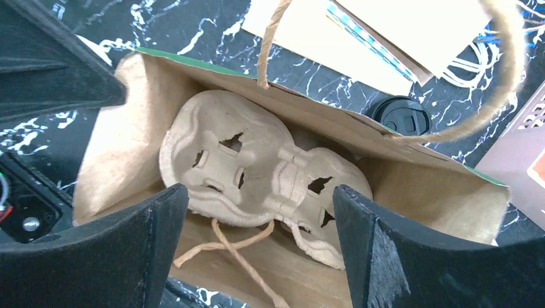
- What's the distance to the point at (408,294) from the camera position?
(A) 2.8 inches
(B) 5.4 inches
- A
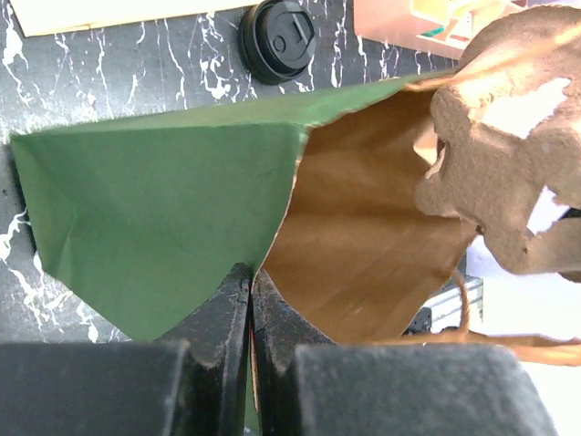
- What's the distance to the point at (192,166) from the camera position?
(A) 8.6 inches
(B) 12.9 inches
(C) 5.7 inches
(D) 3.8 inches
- C
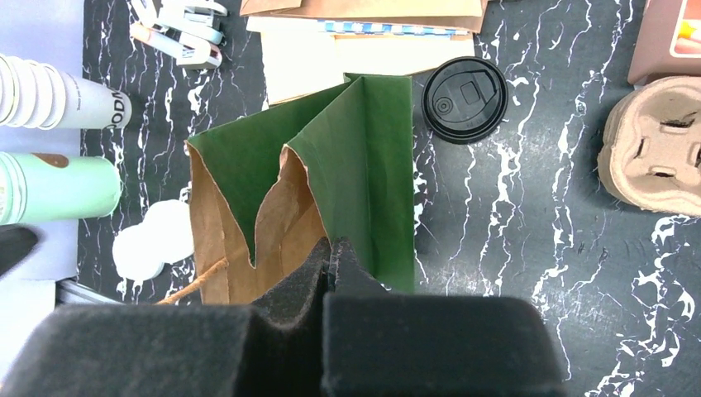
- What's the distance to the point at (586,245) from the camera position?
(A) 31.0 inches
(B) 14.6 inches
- B
